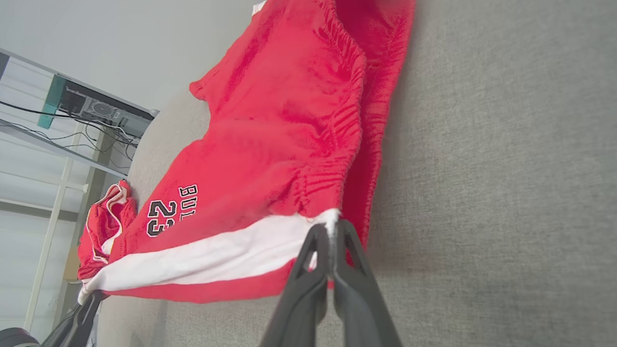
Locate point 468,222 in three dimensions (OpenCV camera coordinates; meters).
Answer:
(0.072, 0.022, 0.131)

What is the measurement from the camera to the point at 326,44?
0.201m

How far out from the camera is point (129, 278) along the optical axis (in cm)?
24.9

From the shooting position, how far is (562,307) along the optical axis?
0.335ft

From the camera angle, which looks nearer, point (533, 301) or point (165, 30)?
point (533, 301)

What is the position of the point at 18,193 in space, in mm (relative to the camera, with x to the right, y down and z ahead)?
(-1733, 119, 1842)

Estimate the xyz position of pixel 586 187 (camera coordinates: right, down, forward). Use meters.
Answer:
(0.106, 0.005, 0.107)

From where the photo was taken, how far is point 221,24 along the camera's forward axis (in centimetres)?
70.1

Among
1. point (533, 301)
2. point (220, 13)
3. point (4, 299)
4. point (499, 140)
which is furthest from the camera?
point (4, 299)

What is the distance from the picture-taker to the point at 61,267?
2.076 meters

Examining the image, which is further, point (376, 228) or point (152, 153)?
point (152, 153)

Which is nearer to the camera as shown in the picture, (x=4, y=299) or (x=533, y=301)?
(x=533, y=301)

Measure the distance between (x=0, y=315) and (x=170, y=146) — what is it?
2.502 metres

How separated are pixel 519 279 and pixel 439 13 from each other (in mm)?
156

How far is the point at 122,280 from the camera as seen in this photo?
10.06 inches

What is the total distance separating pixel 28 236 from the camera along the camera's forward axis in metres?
1.944

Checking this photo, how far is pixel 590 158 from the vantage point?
108 millimetres

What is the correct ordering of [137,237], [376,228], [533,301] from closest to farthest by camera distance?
[533,301]
[376,228]
[137,237]

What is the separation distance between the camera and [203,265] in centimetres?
20.4

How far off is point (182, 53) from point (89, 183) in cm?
171.9

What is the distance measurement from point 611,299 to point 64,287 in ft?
9.148

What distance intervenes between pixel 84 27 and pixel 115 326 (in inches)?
27.68

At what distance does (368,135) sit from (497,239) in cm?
8.1
